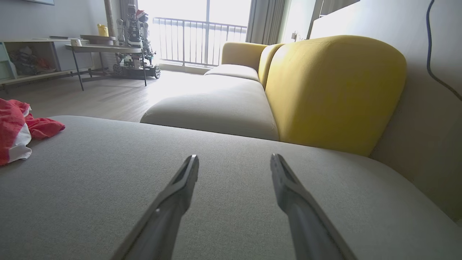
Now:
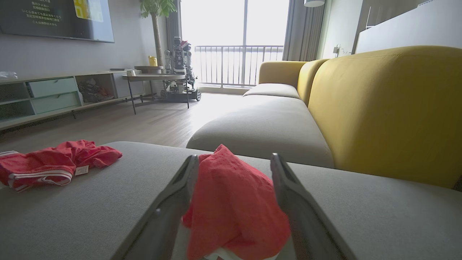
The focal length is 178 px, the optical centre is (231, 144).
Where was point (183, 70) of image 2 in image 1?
[139, 43]
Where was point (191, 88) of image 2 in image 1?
[149, 64]
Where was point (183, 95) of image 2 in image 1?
[140, 72]
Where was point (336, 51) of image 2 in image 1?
[294, 37]
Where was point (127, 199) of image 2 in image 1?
[71, 166]
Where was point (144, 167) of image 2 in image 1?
[90, 138]
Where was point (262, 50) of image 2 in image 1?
[226, 29]
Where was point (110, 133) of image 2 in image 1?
[53, 111]
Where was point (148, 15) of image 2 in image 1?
out of view
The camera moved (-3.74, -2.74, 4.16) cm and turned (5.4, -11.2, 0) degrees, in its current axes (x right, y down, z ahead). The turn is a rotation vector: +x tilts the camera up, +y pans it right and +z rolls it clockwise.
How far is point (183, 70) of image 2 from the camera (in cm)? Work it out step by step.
In image 1: (139, 43)
Lens distortion: small
Corrected for the turn = (139, 43) rotated by (-5.4, 11.2, 0) degrees = (182, 70)
Shift in x = 182 - 183 = -1 px, too small to triangulate
Estimated depth: about 286.9 cm
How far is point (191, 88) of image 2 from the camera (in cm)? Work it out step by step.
In image 1: (149, 64)
Lens distortion: small
Corrected for the turn = (149, 64) rotated by (-5.4, 11.2, 0) degrees = (190, 88)
Shift in x = 190 - 191 = -1 px, too small to triangulate
Estimated depth: about 319.5 cm
